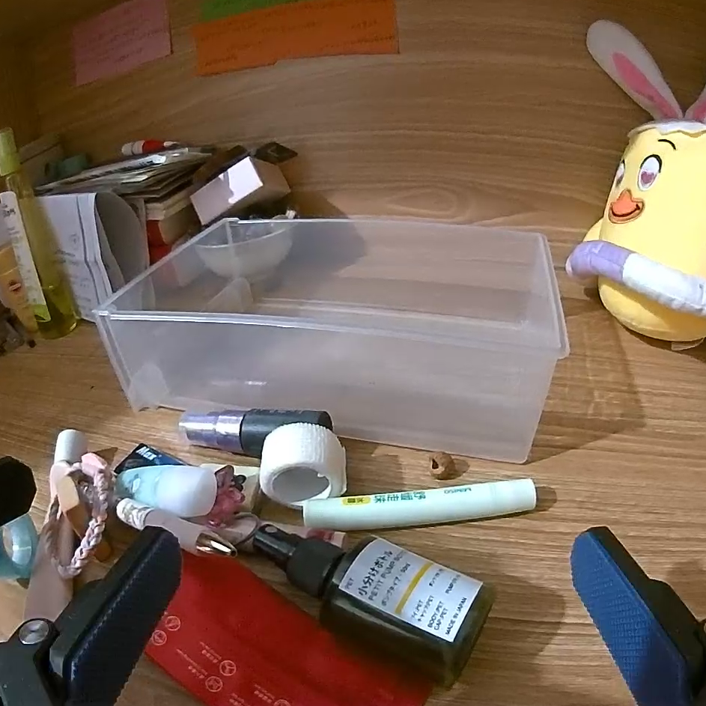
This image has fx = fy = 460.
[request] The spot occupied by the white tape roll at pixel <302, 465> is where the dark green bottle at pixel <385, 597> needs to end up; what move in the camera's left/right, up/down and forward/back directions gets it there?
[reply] 1.4 in to the left, 1.4 in up and 2.3 in forward.
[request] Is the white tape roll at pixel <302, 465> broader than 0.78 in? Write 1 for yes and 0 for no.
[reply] 1
